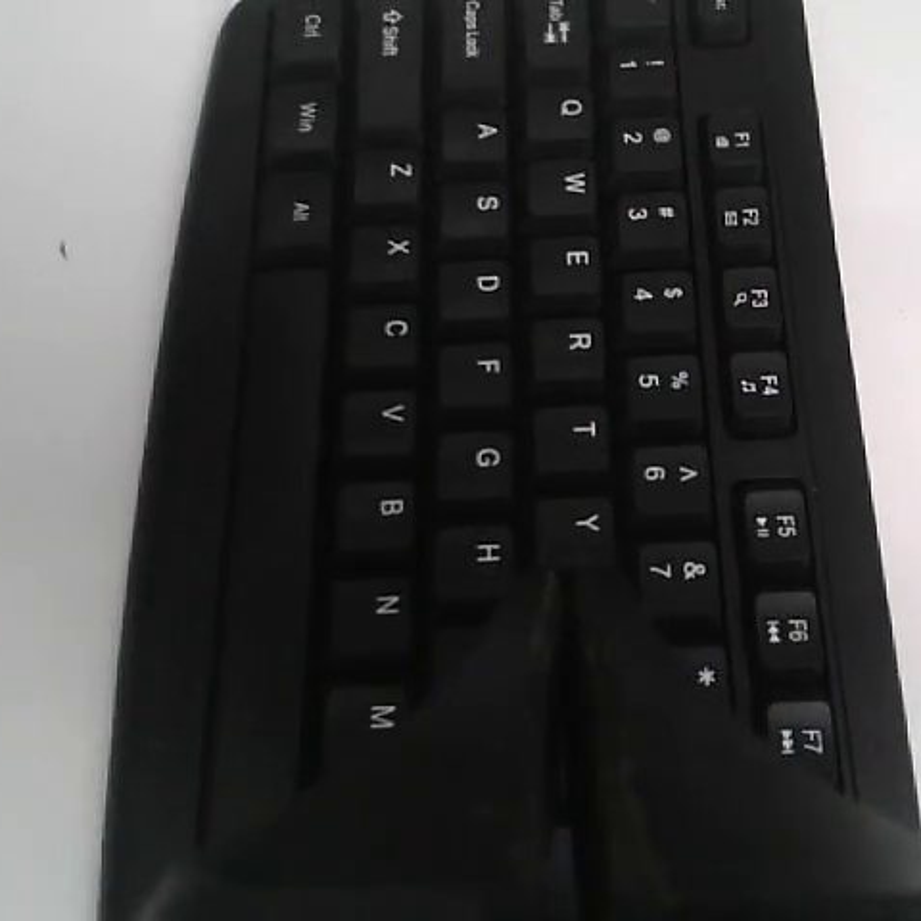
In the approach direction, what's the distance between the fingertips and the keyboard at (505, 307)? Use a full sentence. Counting only the direction the gripper points, the keyboard is ahead of the jaw tips by 0.090 m.
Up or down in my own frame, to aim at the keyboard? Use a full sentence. Seen from the hand camera, aiming at the keyboard calls for a shift up.
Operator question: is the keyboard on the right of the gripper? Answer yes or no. no
